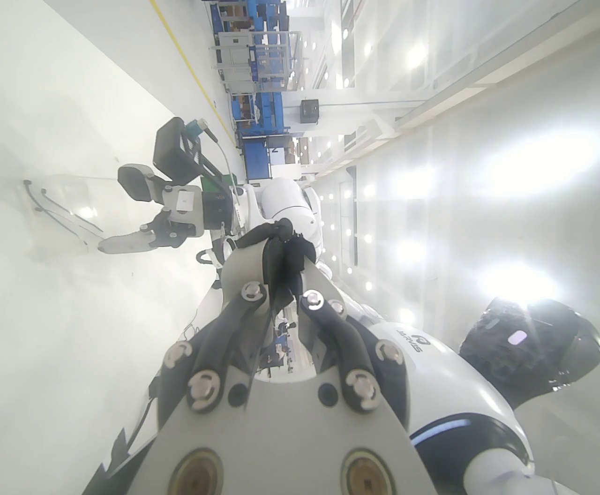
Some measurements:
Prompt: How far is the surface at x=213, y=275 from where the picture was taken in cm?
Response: 87.2

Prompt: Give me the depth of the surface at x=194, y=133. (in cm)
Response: 22.0

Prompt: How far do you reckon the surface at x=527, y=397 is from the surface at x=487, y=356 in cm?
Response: 8.1

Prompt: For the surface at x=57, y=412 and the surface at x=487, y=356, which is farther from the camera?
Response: surface at x=487, y=356

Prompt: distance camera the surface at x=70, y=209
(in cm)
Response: 27.8

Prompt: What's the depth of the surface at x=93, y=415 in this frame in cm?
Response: 27.8

